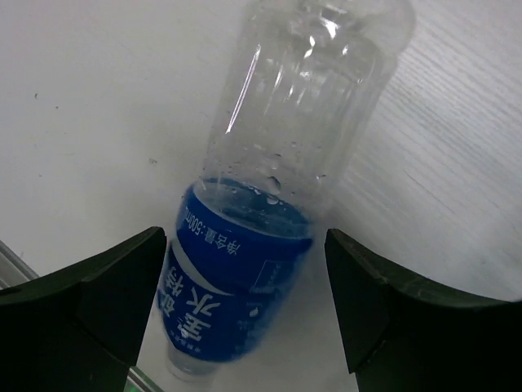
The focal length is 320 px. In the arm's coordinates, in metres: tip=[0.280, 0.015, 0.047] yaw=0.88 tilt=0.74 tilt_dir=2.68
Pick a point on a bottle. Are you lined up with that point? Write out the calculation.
Bottle: at (314, 63)
Where the gripper would land, going straight down: (243, 235)
Error right in the image ≈ 0.029 m
Error up in the image ≈ 0.081 m
Image right, in the arm's axes = (cos(yaw), sin(yaw)) = (cos(0.88), sin(0.88)) = (0.637, 0.771)
Image up, in the arm's axes = (-sin(yaw), cos(yaw)) = (-0.771, 0.637)
Move = error right × image right + error up × image up = 0.029 × (0.637, 0.771) + 0.081 × (-0.771, 0.637) = (-0.044, 0.074) m
Goal = tip + move = (0.280, 0.015) + (-0.044, 0.074) = (0.236, 0.089) m
Length of the move = √((-0.044)² + 0.074²) = 0.086 m
Lined up (within 0.02 m)? 0.086 ≥ 0.02, so no
